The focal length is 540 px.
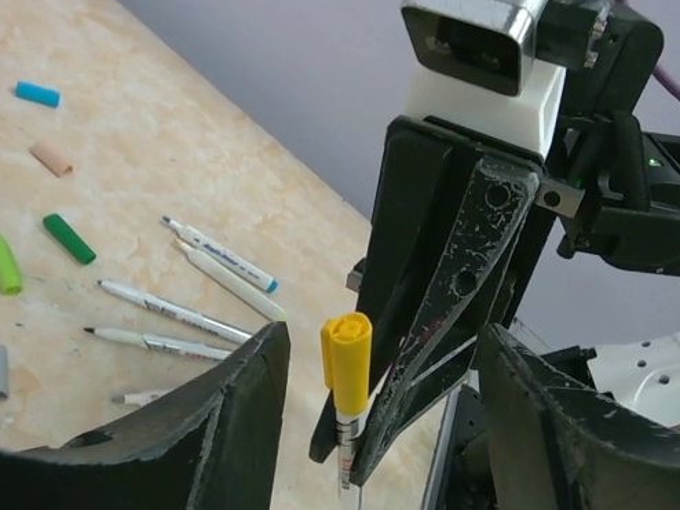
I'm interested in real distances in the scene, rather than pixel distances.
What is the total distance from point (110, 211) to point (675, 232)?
0.396 m

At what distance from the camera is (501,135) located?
0.192m

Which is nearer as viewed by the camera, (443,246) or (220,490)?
(220,490)

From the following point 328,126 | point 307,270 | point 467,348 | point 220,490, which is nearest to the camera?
point 220,490

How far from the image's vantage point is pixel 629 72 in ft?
0.782

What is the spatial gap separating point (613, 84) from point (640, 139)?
32 millimetres

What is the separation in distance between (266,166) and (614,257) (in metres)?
0.432

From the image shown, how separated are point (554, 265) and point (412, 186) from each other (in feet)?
1.858

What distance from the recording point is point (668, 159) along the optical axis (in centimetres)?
27.8

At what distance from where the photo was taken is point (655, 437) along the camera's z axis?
6.8 centimetres

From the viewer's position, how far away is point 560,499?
74 mm

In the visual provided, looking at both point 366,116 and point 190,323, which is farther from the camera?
point 366,116

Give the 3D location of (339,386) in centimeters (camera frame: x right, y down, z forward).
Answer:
(0.0, 3.7, 15.1)

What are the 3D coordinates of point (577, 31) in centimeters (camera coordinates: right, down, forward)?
(7.3, -6.8, 16.0)

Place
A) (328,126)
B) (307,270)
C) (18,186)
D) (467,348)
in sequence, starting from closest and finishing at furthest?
(467,348), (18,186), (307,270), (328,126)

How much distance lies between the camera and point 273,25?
66.7 centimetres

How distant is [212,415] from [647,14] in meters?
0.622

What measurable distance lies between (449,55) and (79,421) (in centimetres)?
28.6

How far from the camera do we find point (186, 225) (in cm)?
46.5

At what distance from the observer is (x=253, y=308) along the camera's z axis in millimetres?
463

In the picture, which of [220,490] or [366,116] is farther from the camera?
[366,116]

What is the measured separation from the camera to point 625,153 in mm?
250

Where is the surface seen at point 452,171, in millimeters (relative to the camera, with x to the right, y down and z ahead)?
(41, -30, 193)
